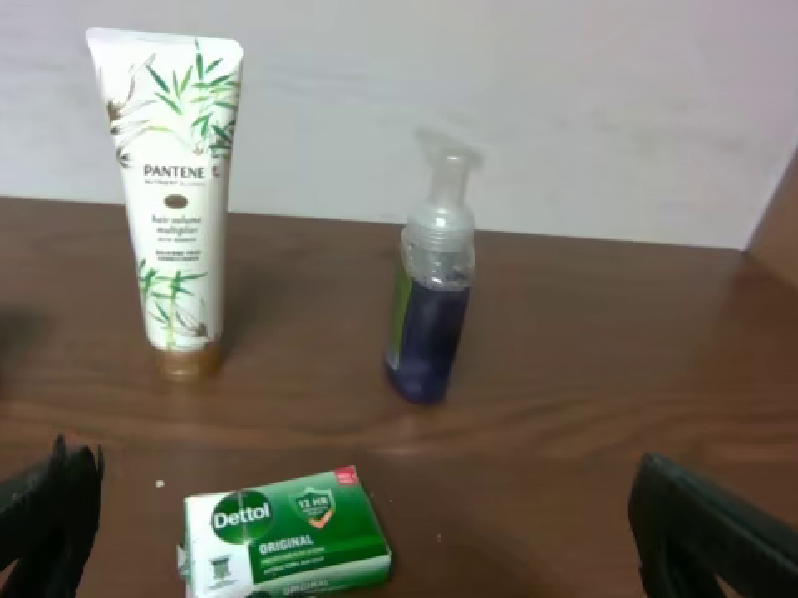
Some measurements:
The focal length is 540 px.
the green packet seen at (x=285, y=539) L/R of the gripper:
left
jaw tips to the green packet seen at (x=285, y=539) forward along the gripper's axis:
96 millimetres
